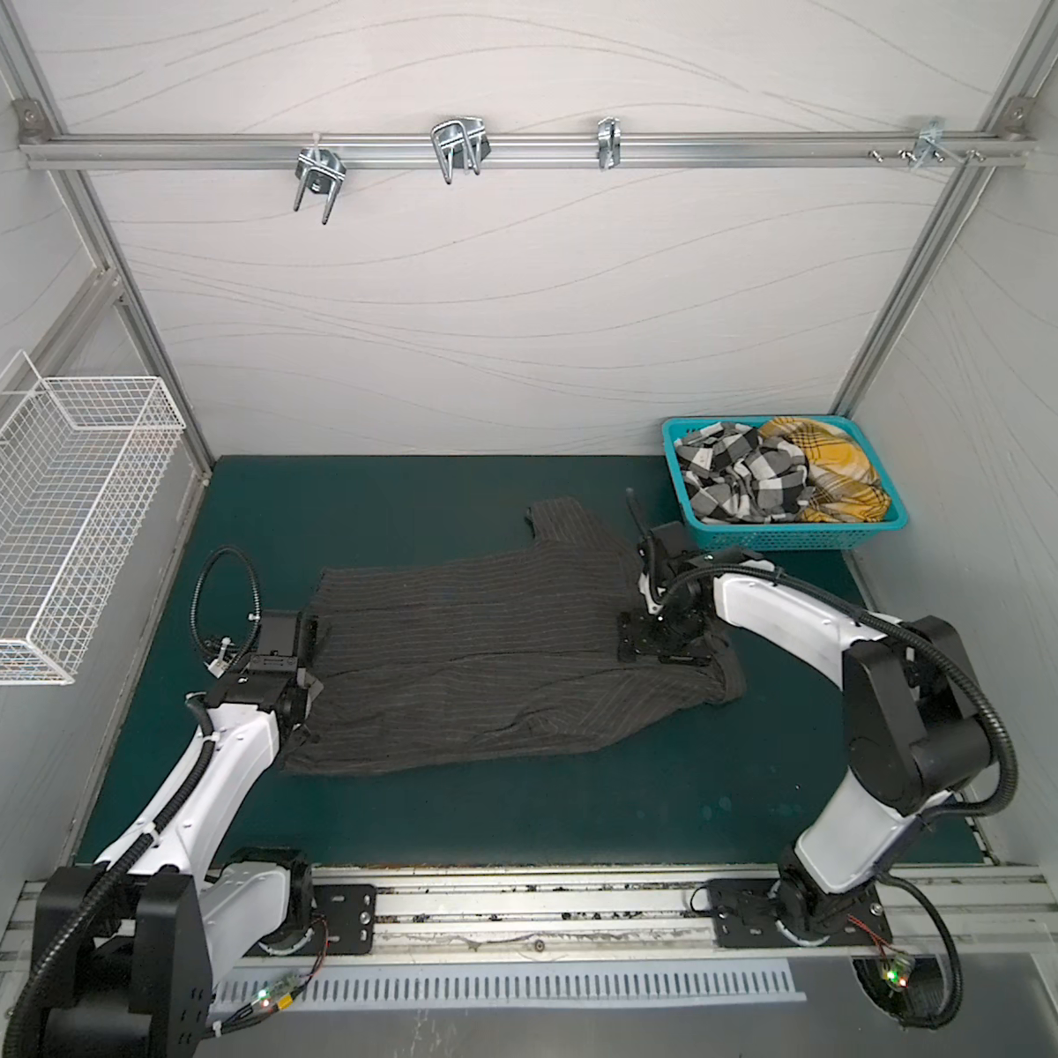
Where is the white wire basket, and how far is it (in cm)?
(10, 558), 70.1 cm
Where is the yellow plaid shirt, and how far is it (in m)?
(844, 484), 1.053 m
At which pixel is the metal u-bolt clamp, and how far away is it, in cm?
(461, 144), 79.2 cm
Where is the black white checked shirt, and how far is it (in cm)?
(733, 473), 111.8 cm
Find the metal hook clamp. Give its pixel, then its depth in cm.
(318, 167), 81.1 cm
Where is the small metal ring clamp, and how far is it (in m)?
(609, 147), 0.805 m
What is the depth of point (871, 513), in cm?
103.8
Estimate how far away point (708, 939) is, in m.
0.743
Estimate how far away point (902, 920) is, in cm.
76.3
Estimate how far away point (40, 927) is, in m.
0.400
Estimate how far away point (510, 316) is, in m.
1.032
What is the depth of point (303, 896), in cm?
68.0
